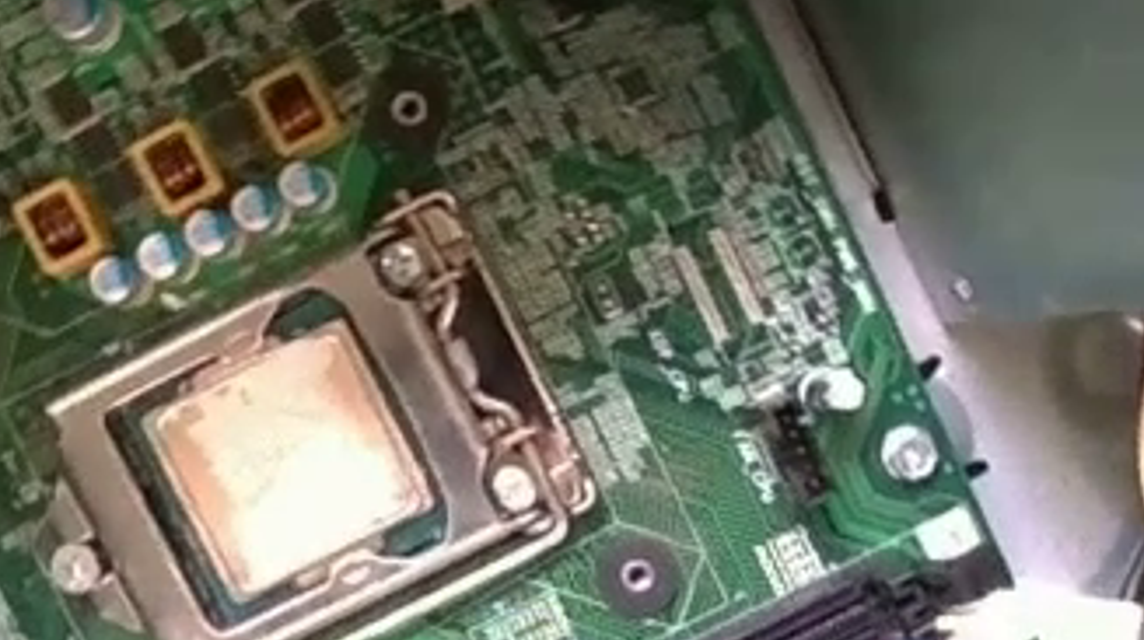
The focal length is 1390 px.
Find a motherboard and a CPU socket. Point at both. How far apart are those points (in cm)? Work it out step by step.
Motherboard: at (176, 386), depth ≈ 19.6 cm
CPU socket: at (337, 456), depth ≈ 19.7 cm
Offset across the image ≈ 2.5 cm
Depth offset = 19.7 − 19.6 = 0.1 cm
Straight-line distance = √(offset across the image² + depth offset²) = √(2.5² + 0.1²) = 2.5 cm
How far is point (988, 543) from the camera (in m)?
0.187
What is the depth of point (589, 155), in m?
0.198
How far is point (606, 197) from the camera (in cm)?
19.9
